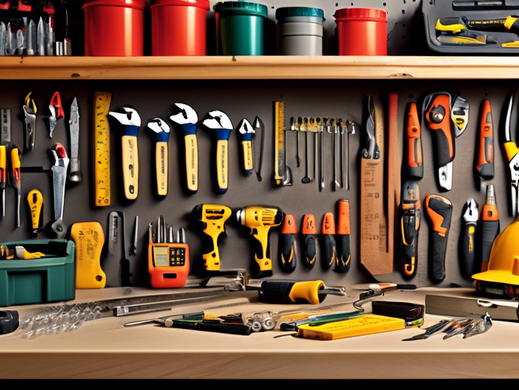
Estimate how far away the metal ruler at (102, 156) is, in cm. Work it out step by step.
Opposite edges: (102, 91), (101, 207)
Actual size parallel to the image plane ≈ 34.8 cm
Size in pixels = √((102 - 101)² + (207 - 91)²) = 116 px
Focal length ≈ 660 px
Distance from the camera = focal length · actual size / size in pixels = 660 · 34.8 / 116 = 198.0 cm
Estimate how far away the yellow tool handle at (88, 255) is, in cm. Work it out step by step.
Opposite edges: (86, 222), (89, 288)
Actual size parallel to the image plane ≈ 20.3 cm
Size in pixels = √((89 - 86)² + (288 - 222)²) = 66 px
Distance from the camera = focal length · actual size / size in pixels = 660 · 20.3 / 66 = 203.0 cm
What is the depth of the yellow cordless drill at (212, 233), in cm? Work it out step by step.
Opposite edges: (219, 204), (205, 271)
Actual size parallel to the image plane ≈ 21.0 cm
Size in pixels = √((219 - 205)² + (271 - 204)²) = 68 px
Distance from the camera = focal length · actual size / size in pixels = 660 · 21.0 / 68 = 203.8 cm
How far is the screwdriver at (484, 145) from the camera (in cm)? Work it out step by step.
Opposite edges: (483, 101), (485, 180)
Actual size parallel to the image plane ≈ 24.1 cm
Size in pixels = √((485 - 483)² + (180 - 101)²) = 79 px
Distance from the camera = focal length · actual size / size in pixels = 660 · 24.1 / 79 = 201.3 cm
